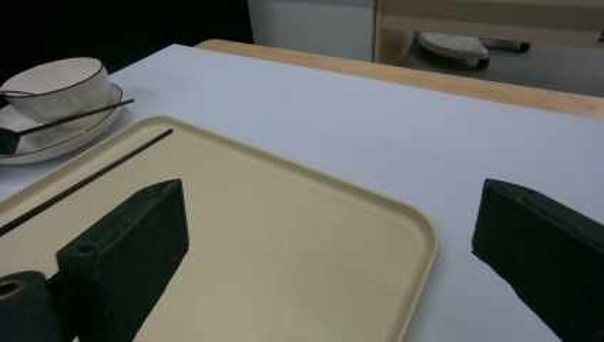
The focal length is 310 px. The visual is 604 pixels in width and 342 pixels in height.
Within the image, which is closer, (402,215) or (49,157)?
(402,215)

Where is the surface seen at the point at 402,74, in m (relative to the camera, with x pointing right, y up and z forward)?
(0.153, 0.146, 0.469)

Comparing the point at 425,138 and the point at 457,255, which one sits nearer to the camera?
the point at 457,255

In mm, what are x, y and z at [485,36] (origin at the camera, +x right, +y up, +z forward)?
(687, 503, 1149)

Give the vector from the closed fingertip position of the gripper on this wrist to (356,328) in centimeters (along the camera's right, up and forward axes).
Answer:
(2.6, -9.3, 8.2)

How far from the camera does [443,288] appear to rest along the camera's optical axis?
0.210 m

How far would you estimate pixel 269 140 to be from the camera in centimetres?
35.6

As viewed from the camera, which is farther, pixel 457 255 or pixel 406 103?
pixel 406 103

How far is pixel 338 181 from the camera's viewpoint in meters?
0.281

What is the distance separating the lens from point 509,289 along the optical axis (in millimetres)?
204

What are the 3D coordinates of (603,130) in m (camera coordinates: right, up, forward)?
(0.309, 0.041, 0.316)

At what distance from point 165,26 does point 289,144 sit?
1.304 m

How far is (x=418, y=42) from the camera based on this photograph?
1.890 metres

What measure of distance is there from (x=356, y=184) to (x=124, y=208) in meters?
0.223

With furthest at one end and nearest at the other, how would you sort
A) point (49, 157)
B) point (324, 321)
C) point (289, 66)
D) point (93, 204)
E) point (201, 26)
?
point (201, 26), point (289, 66), point (49, 157), point (93, 204), point (324, 321)

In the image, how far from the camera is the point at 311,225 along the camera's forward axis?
25.8 cm

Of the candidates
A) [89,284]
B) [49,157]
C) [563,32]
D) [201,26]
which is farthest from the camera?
[201,26]

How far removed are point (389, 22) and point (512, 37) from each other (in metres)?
0.463

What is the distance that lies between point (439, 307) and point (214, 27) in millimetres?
1650

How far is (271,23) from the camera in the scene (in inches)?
64.43

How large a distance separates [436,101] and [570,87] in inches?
56.10

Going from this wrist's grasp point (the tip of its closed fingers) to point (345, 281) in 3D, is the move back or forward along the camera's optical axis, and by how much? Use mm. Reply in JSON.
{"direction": "forward", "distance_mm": 106}

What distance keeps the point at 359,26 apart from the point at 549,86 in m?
0.890

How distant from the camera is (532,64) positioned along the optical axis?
1536 mm

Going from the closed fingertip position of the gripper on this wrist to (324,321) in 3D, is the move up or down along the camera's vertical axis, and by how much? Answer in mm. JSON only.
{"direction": "down", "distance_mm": 91}

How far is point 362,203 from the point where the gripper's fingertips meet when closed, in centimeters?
16.5

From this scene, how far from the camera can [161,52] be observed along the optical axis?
2.036ft
